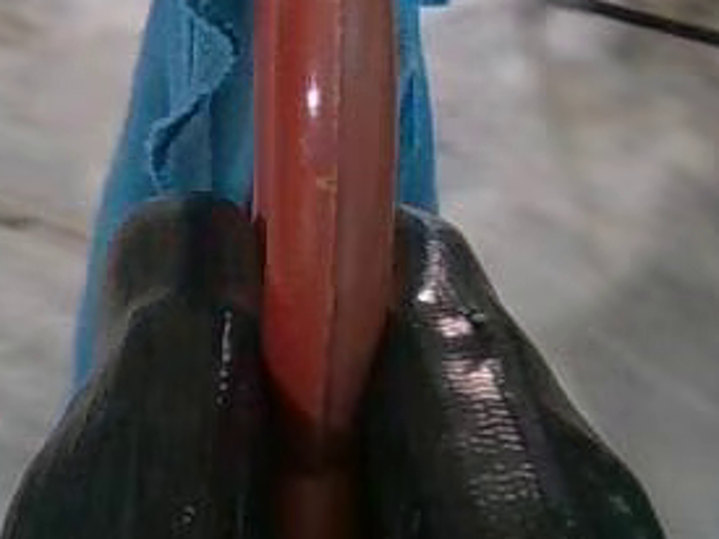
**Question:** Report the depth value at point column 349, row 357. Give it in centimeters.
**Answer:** 7 cm.

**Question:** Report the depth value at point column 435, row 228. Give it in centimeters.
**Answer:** 8 cm.

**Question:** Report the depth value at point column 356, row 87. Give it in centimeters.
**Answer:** 7 cm.

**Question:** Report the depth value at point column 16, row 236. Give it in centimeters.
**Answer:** 93 cm.

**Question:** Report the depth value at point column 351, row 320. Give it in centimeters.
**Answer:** 7 cm.

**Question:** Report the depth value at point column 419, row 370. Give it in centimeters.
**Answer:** 7 cm.

